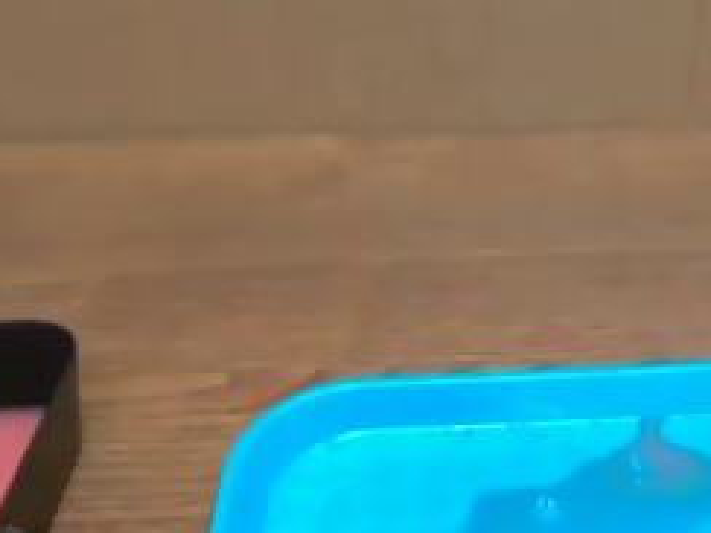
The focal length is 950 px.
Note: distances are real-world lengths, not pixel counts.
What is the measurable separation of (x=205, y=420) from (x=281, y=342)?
57 millimetres

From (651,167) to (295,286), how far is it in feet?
0.758

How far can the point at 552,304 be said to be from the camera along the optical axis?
0.434 meters

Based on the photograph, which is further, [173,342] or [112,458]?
[173,342]

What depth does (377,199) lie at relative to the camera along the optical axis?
537 millimetres

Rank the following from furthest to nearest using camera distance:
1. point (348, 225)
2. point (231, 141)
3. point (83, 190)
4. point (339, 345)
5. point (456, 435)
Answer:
1. point (231, 141)
2. point (83, 190)
3. point (348, 225)
4. point (339, 345)
5. point (456, 435)

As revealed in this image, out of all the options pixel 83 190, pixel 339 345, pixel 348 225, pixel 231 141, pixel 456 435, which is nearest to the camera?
pixel 456 435

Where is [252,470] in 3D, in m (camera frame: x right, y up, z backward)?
(-0.034, -0.070, -0.337)

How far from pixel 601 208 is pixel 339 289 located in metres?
0.157

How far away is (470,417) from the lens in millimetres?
360

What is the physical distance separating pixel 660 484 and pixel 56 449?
21.1 cm

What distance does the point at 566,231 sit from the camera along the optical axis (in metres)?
0.489

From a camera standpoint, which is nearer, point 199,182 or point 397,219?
point 397,219

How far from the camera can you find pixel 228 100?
61.7cm

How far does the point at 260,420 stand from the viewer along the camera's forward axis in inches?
13.84

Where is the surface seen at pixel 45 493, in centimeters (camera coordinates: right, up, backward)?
(-10.1, -7.6, -33.6)

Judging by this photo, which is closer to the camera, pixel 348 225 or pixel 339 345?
pixel 339 345

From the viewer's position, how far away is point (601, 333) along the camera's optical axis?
41.0cm

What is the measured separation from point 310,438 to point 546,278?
15.7cm

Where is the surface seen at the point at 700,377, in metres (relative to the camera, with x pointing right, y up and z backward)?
(0.136, -0.044, -0.358)

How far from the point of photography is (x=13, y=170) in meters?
0.602

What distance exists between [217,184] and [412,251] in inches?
5.54

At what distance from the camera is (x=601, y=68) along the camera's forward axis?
0.586 m
